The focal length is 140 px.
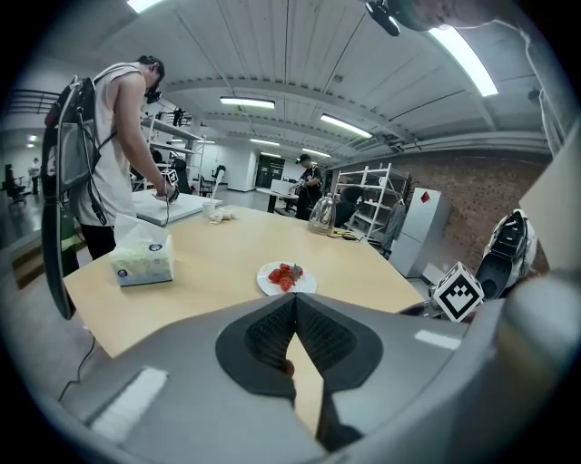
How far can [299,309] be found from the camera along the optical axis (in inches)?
3.88

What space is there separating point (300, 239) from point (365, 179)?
373.7 cm

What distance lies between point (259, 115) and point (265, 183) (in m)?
2.234

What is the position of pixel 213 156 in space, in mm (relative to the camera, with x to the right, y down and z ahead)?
(-3161, -2892, 4702)

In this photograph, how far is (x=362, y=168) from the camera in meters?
4.153

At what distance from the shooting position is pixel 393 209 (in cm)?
240.4

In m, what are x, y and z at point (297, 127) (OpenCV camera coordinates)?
(0.146, -3.038, 3.577)

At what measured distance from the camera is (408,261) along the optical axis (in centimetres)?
186.7

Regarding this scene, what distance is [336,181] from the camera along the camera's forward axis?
4.573 m

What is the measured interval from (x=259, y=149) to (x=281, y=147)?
2.777 ft

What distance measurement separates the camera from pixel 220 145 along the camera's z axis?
4.576 meters

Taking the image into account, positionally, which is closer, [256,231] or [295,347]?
[295,347]

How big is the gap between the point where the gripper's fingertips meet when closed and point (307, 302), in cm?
1.7

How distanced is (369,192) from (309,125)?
2.618 m

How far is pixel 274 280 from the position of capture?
31.5 cm

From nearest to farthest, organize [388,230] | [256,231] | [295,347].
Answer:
[295,347] < [256,231] < [388,230]

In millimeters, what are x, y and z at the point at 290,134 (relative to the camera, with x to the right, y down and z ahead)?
(-49, -3132, 4061)

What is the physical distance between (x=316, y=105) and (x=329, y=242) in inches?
125.81

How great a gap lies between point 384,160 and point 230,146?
5.347 meters

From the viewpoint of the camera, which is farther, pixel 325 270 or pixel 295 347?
pixel 325 270

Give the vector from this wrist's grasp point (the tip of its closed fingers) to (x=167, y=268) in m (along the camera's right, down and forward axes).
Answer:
(-0.268, 0.032, 0.111)

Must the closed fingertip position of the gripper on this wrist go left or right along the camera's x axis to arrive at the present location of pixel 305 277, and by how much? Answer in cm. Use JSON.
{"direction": "right", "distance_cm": 2.8}

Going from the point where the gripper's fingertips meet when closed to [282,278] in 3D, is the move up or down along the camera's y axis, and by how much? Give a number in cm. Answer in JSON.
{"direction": "down", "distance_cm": 6.7}

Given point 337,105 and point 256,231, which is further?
point 337,105

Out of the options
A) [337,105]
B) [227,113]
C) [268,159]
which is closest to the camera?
[337,105]

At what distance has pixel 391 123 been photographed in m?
2.065

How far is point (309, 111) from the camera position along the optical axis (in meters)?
2.684
